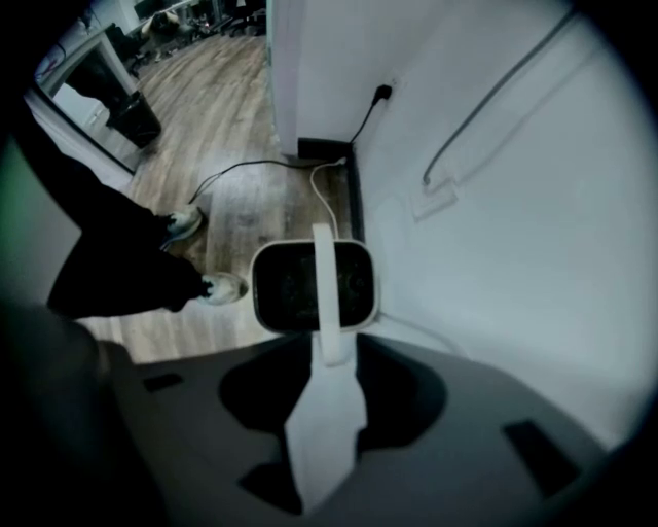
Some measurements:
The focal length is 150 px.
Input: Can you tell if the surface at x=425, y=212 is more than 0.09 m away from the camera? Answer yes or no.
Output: Yes.
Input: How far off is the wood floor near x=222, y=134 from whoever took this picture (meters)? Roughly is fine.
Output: 0.49 m.
